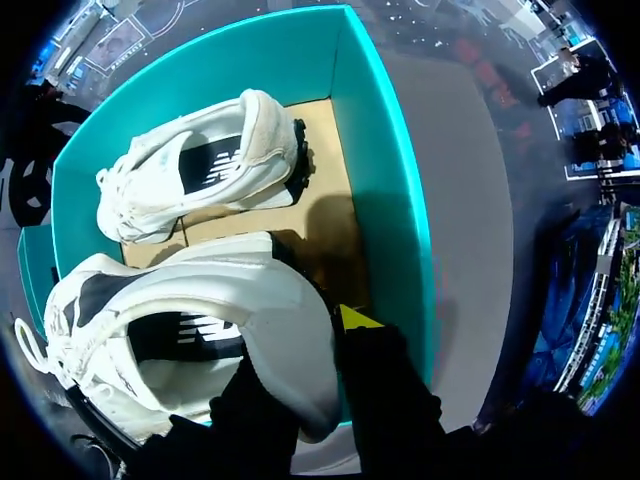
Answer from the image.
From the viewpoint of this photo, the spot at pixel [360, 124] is 145 mm away.
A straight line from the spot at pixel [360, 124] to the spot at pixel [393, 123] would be 54 mm long.
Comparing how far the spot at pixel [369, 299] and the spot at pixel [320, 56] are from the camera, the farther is the spot at pixel [369, 299].
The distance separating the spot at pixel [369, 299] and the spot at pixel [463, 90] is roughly 363 mm.
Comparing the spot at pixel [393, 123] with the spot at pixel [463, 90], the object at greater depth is the spot at pixel [463, 90].
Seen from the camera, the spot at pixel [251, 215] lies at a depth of 228 mm.
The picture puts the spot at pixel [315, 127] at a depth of 225 mm.
